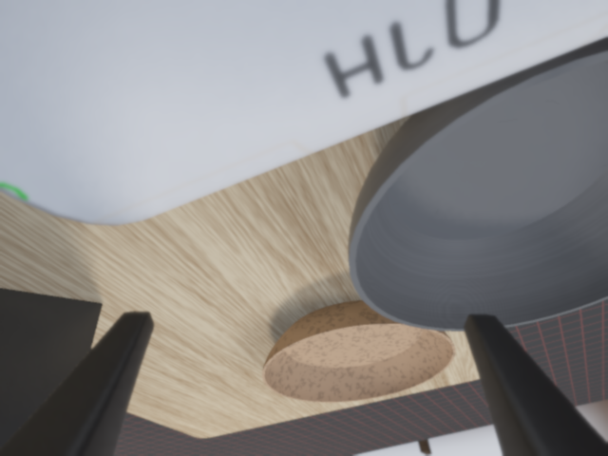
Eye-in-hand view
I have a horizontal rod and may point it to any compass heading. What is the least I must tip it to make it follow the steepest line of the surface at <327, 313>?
52°.
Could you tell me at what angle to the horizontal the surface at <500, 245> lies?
48°.
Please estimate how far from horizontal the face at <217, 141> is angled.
17°.
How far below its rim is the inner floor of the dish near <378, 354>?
0.020 metres.
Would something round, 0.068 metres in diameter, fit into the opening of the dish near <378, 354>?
Yes.
